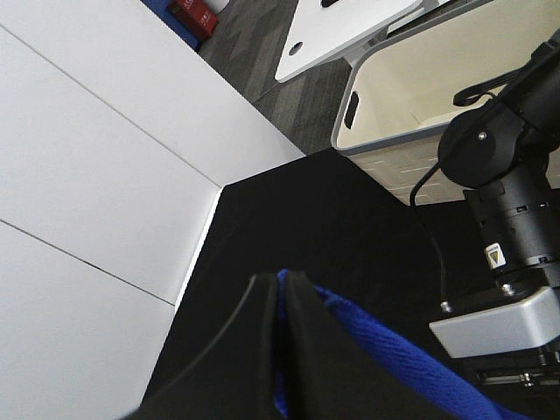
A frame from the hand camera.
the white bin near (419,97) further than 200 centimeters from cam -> no
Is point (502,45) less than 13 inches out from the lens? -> no
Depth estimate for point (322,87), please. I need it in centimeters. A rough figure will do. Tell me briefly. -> The z-distance from the camera to point (322,87) is 271 centimeters.
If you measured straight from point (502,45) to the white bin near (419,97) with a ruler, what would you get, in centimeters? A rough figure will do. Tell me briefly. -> The distance from point (502,45) to the white bin near (419,97) is 19 centimeters.
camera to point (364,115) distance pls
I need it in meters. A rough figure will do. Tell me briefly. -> Measured from the camera, point (364,115) is 0.85 meters away.
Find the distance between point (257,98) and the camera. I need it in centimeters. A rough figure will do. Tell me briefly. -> The estimated depth of point (257,98) from the camera is 326 centimeters.
